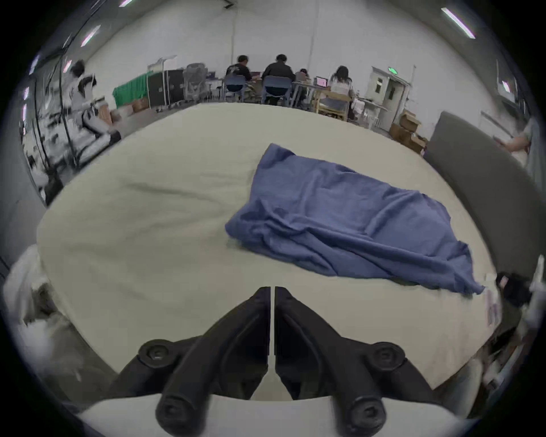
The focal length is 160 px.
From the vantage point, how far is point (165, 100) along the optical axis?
3.040 meters

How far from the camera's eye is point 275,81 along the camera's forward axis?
2.037 m

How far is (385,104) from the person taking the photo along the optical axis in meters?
4.058

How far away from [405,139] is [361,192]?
569.8 centimetres

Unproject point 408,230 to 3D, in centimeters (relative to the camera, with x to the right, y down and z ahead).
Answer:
(30.3, 2.6, 27.8)

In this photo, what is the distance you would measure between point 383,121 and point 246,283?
282.65 inches

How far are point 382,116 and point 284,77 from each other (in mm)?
4939

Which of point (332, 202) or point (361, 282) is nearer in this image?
point (361, 282)

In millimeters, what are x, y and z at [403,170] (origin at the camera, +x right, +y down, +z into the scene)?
(582, -219, 546)

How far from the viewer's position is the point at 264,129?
0.581 m

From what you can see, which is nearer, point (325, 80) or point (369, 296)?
point (369, 296)

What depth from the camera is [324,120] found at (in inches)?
35.04

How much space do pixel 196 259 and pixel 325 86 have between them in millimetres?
3558

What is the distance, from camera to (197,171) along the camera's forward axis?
1.098 feet

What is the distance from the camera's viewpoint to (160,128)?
589mm

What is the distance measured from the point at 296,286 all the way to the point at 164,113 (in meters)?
4.963

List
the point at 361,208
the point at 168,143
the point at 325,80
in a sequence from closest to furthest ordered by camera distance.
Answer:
the point at 361,208, the point at 168,143, the point at 325,80

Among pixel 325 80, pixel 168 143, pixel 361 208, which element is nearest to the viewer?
pixel 361 208

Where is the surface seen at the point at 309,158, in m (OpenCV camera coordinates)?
(0.093, -0.157, 0.393)

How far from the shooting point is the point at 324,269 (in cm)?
20.8

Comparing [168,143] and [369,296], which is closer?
[369,296]

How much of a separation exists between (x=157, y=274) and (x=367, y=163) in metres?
0.649

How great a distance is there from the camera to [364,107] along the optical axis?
252.8 cm
